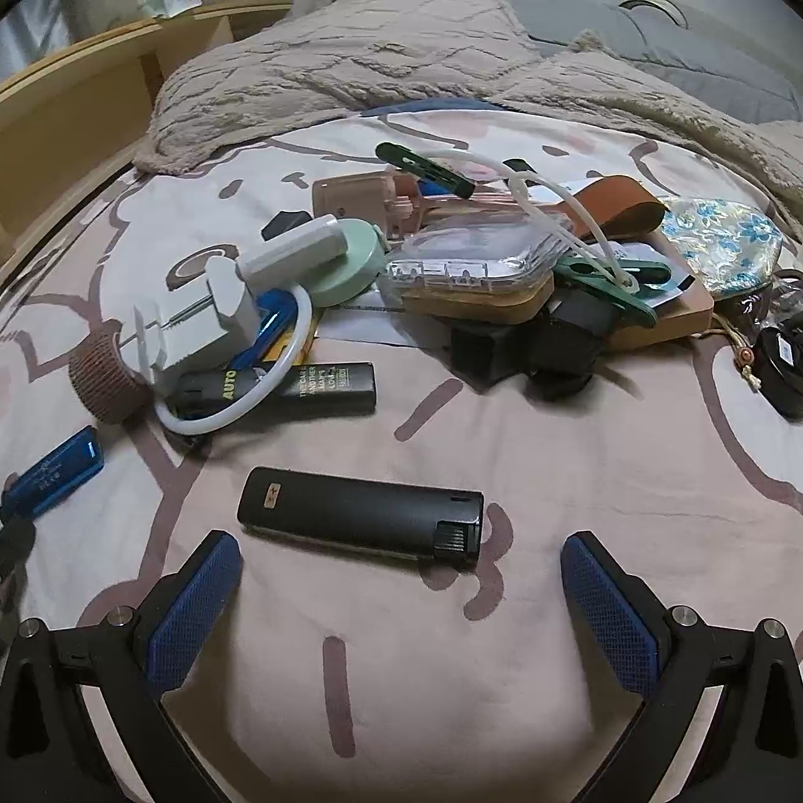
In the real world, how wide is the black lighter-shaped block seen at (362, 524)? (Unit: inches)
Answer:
roughly 0.9 inches
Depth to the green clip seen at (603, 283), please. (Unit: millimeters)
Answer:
It's about 124 millimeters away.
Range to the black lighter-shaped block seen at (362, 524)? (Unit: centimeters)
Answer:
It's about 10.8 centimeters away.
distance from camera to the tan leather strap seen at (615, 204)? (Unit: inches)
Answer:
The depth is 5.4 inches.
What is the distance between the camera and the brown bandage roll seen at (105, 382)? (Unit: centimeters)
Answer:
Roughly 11.9 centimeters.
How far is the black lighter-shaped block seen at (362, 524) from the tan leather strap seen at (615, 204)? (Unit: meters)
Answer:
Approximately 0.177 meters.
